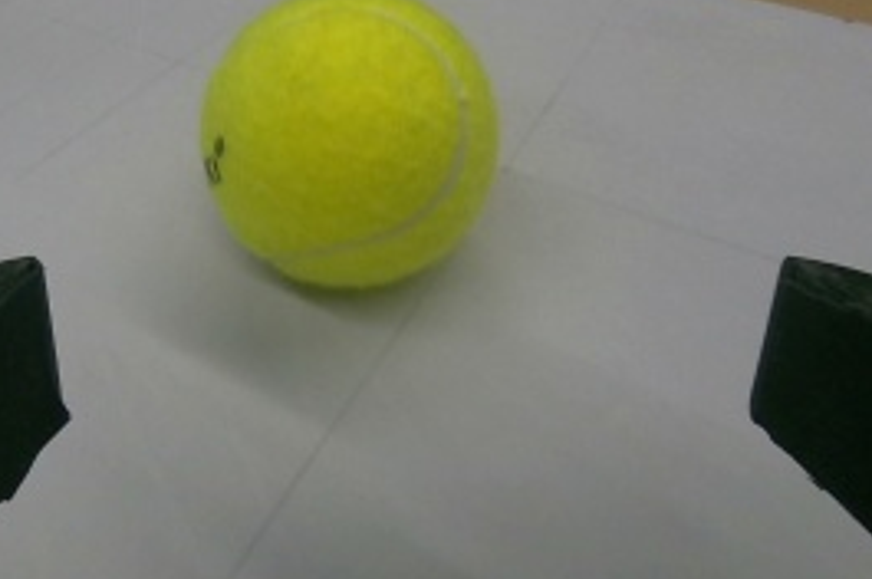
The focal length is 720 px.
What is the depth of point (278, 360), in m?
0.161
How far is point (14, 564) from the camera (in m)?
0.129
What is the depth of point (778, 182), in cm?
20.6
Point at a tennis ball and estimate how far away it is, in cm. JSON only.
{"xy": [347, 113], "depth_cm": 13.1}
